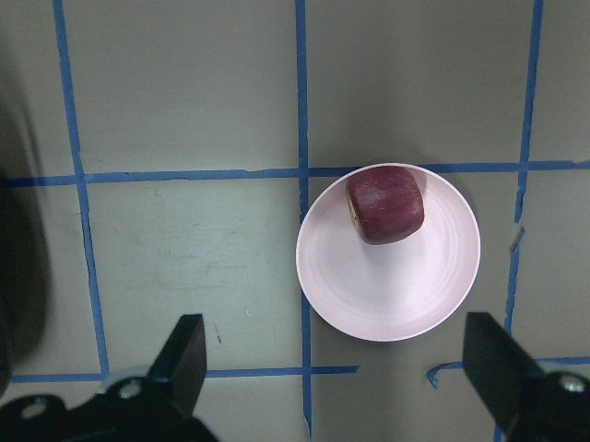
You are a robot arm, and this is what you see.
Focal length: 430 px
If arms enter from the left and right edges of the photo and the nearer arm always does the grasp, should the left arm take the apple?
no
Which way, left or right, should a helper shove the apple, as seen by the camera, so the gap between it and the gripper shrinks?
left
